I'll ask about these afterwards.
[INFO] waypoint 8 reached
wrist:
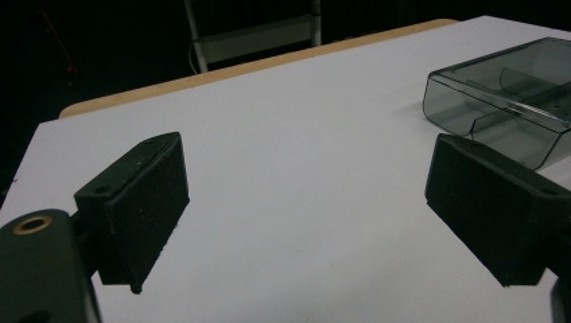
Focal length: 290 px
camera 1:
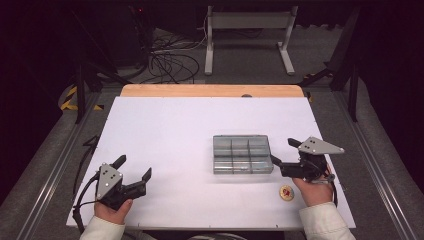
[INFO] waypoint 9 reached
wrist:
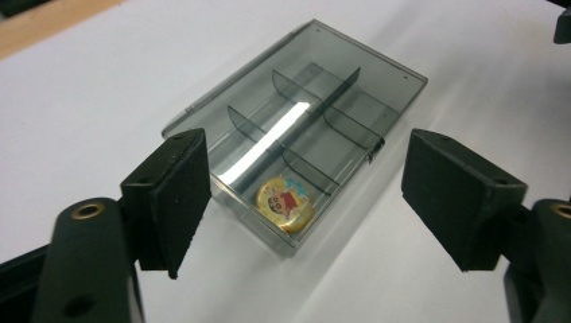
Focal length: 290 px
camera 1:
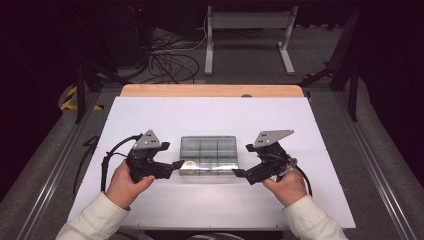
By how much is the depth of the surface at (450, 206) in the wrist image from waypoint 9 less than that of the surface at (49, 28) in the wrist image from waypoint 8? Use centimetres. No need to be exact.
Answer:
140 centimetres
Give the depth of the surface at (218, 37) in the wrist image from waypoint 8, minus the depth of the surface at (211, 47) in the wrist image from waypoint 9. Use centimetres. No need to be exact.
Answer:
132 centimetres
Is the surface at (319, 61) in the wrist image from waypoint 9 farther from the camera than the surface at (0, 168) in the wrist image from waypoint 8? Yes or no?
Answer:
no
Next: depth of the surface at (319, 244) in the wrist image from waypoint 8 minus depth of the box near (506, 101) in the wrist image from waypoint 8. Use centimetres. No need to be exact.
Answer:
-3 centimetres
